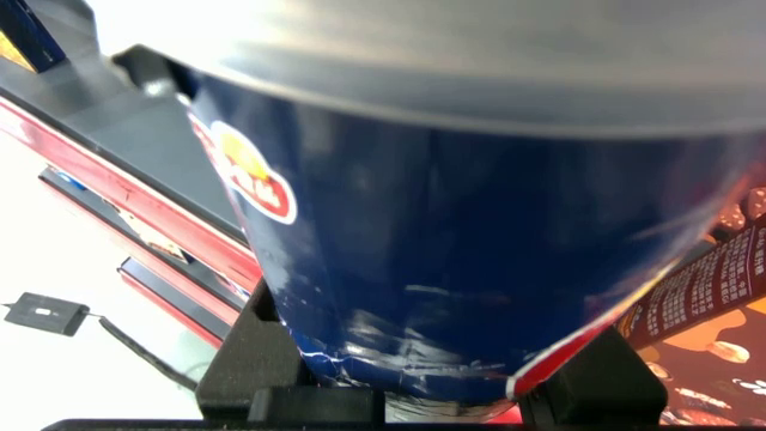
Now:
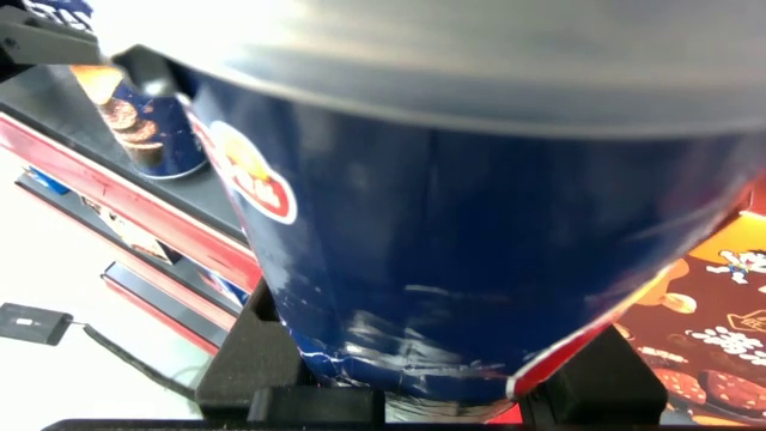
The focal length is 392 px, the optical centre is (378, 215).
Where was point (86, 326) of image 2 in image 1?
[102, 318]
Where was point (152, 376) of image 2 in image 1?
[164, 371]
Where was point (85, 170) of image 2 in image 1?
[109, 175]
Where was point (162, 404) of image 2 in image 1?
[172, 399]
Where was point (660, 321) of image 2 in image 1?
[703, 366]
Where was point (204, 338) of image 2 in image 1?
[215, 335]
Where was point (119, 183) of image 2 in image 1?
[143, 190]
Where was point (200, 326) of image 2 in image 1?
[211, 323]
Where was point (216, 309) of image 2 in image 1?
[226, 308]
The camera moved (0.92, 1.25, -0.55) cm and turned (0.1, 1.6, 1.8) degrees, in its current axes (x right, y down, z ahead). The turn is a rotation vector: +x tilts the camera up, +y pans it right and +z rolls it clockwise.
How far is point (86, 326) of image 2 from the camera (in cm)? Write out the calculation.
Match in image 1: (102, 318)
Lens distortion: small
Corrected for the turn = (102, 318) rotated by (-0.1, -1.6, -1.8) degrees = (89, 330)
Shift in y = 330 - 326 = 4 px, too small to triangulate
Depth by eye ~ 115.8 cm
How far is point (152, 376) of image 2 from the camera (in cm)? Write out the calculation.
Match in image 1: (164, 371)
Lens distortion: small
Corrected for the turn = (164, 371) rotated by (-0.1, -1.6, -1.8) degrees = (155, 381)
Shift in y = 381 - 376 = 5 px, too small to triangulate
Depth by eye ~ 108.7 cm
